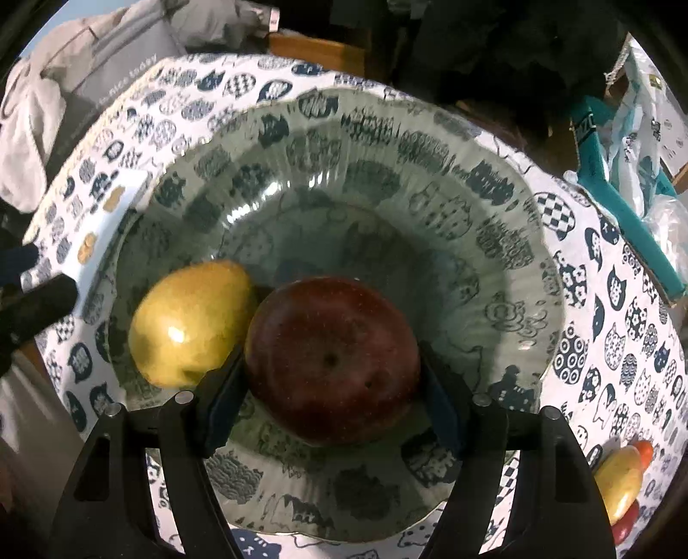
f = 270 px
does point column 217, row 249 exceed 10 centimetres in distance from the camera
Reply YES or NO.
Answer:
YES
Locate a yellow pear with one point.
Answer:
column 189, row 322
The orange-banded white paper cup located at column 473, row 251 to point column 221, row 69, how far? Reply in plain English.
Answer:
I can't find the orange-banded white paper cup in this picture.
